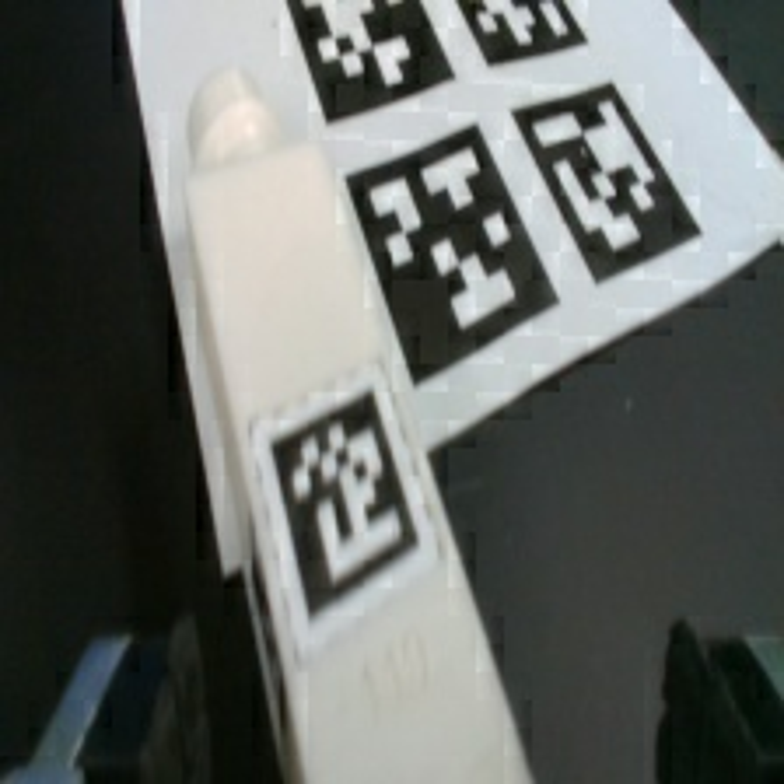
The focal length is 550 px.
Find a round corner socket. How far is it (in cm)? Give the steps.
Location: (229, 117)
Endpoints: (190, 126), (264, 105)
Size in pixels = sqrt((264 - 190)^2 + (126 - 105)^2) = 77 px
True size: about 1.8 cm
Distance = focal length * true size / size in pixels = 550 * 1.8 / 77 = 12.9 cm
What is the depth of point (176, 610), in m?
0.11
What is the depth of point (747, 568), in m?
0.14
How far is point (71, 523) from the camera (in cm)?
11.7
